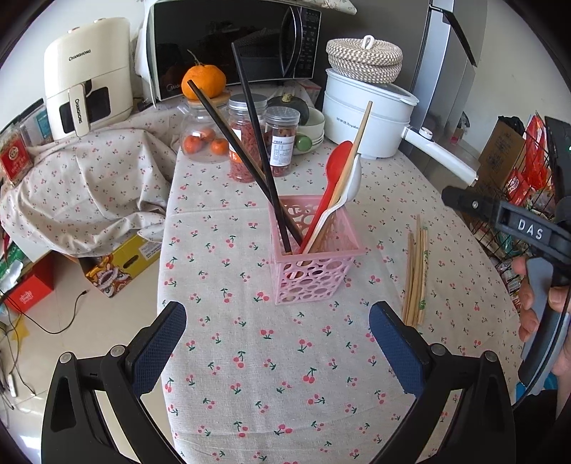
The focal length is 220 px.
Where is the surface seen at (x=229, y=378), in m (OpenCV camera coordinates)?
(-0.051, 0.142, 0.189)

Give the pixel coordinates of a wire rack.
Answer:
[518, 200]

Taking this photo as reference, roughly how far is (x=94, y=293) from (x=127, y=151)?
47.2cm

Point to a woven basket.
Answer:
[364,58]

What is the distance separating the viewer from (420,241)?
326 millimetres

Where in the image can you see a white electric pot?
[374,115]

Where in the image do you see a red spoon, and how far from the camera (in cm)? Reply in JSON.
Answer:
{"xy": [335, 168], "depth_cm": 20.7}

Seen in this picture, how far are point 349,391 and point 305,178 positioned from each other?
0.35m

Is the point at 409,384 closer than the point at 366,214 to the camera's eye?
Yes

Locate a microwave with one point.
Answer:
(202, 30)

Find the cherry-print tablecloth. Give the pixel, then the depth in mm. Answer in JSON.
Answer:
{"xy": [271, 356], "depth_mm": 209}

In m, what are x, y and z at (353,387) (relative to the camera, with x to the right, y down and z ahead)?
(0.081, 0.159, 0.188)

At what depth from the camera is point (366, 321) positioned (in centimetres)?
24.0

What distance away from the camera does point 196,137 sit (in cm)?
37.9

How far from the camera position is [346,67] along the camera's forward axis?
0.32 metres

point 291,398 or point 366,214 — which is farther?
point 366,214

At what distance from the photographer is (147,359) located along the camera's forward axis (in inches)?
2.59

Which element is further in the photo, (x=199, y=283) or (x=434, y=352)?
(x=199, y=283)

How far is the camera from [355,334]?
0.23 meters

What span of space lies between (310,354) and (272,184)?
0.18 metres

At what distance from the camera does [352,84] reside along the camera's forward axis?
34.6 cm

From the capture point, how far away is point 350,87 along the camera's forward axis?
35.6 centimetres

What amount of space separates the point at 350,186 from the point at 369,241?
167 mm
